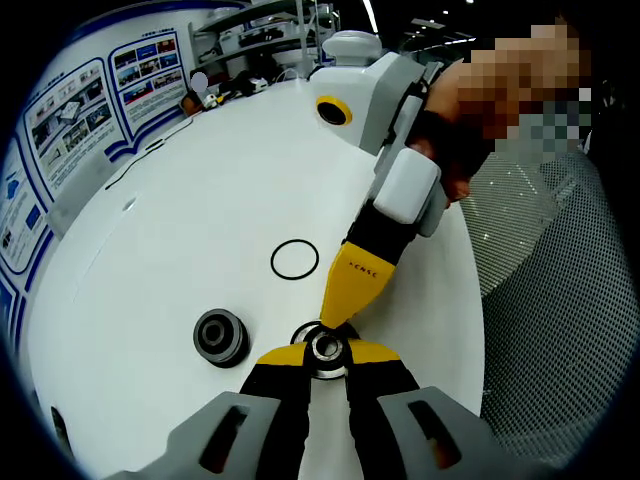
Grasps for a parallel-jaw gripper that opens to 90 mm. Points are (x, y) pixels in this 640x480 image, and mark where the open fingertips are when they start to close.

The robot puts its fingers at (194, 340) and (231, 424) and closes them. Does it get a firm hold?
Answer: No

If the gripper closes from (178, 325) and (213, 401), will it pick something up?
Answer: No

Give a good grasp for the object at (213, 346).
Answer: [[207, 375], [242, 305]]

